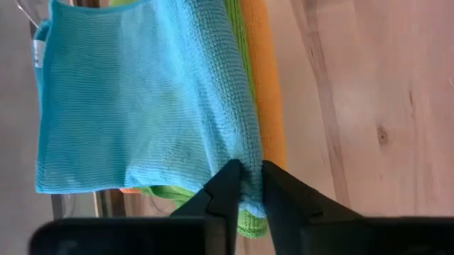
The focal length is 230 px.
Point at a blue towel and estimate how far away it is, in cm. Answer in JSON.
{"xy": [149, 117], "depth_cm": 17.2}
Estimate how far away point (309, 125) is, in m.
0.220
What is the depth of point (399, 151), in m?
0.202
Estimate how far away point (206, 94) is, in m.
0.117
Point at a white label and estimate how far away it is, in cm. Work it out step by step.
Position in the image: (38, 43)
Endpoints: (39, 40), (39, 67)
Size in the image = 67 − 40 = 27 px
Real size ≈ 2.1 cm
Distance from the camera = focal length × real size ÷ size in the image = 230 × 2.1 ÷ 27 = 17.9 cm
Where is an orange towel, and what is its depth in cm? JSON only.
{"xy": [259, 35], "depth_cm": 12.7}
